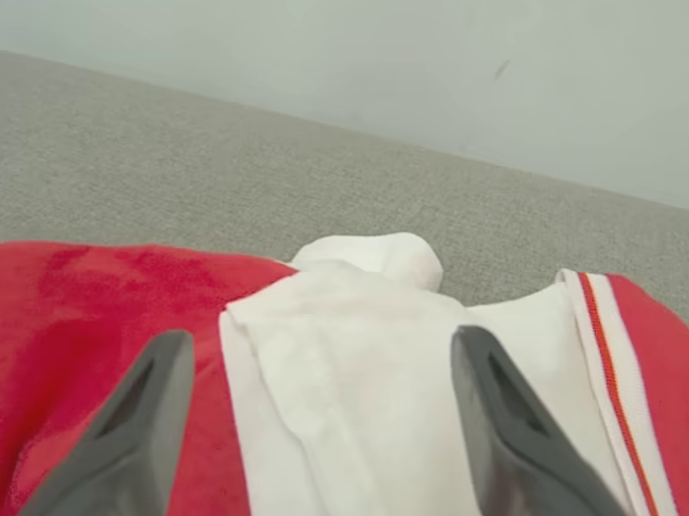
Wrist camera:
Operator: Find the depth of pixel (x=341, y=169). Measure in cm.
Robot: 36.4
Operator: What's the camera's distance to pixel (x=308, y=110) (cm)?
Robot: 63.0
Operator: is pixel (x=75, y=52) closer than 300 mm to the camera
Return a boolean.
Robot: False
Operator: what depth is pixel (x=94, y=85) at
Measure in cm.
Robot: 44.7
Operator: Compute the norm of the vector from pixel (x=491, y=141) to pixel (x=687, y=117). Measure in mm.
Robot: 150
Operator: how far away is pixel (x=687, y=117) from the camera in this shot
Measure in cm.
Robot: 50.4
